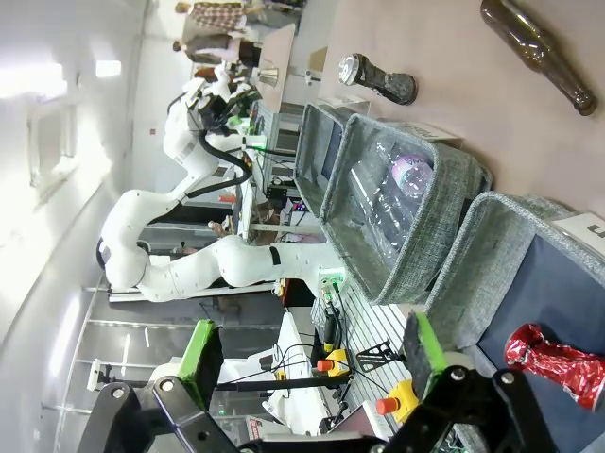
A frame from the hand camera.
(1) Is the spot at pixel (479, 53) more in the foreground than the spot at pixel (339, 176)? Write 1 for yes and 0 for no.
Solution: 1
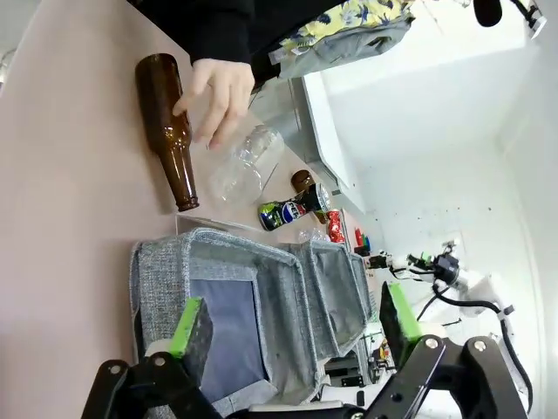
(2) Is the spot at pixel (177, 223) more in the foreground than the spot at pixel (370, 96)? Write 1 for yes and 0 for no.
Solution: 1
